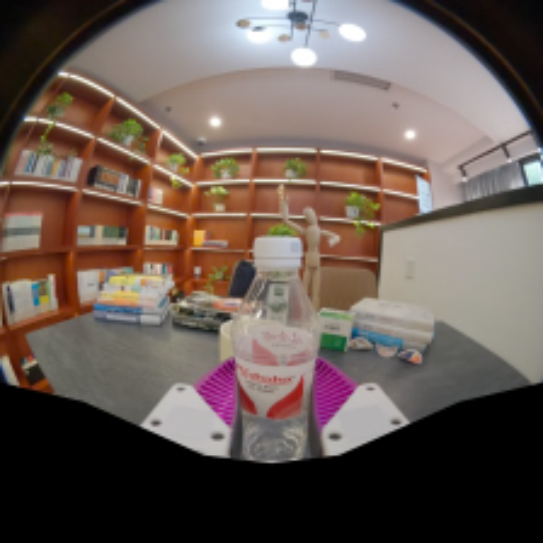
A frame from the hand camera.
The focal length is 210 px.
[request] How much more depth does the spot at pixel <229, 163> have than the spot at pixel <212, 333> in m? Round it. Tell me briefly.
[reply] Looks like 1.8 m.
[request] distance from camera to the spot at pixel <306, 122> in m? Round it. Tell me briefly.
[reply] It's about 1.9 m away.
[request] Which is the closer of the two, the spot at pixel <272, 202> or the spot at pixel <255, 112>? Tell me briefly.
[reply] The spot at pixel <255, 112>, by the look of it.
